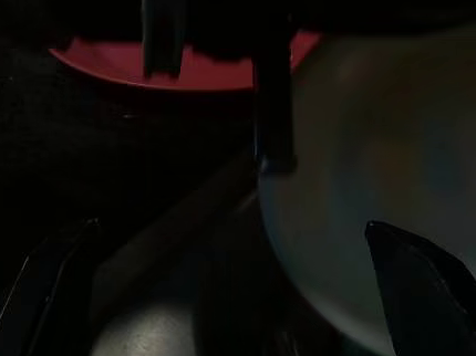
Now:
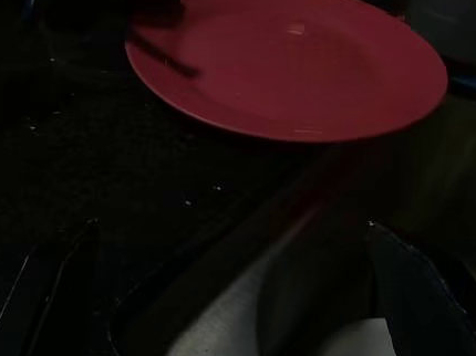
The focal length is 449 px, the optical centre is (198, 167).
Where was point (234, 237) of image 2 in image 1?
[171, 214]
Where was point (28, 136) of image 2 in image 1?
out of view
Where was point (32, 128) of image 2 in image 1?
out of view
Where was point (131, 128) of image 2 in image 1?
[67, 109]
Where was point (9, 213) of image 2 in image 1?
out of view
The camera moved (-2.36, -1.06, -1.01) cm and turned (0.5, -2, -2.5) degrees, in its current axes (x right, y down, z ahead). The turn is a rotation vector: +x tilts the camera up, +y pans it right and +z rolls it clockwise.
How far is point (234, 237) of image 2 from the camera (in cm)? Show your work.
Match in image 1: (171, 214)
Lens distortion: small
Without the rotation = (171, 214) rotated by (-0.5, 2, 2.5) degrees = (185, 217)
Shift in x = 185 - 234 = -49 px
Pixels from centre = 185 - 198 = -13 px
Depth = (focal length × move right - pixels from centre × move ahead) / shift = (449 × (-2.36) - (-13) × (-1.01)) / (-49) = (-1059.64 - 13.13) / (-49) = -1072.77 / (-49) = 21.9 cm
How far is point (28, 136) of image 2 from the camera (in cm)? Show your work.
Match in image 1: out of view, so can't triangulate
Estimated depth ≈ 25.2 cm
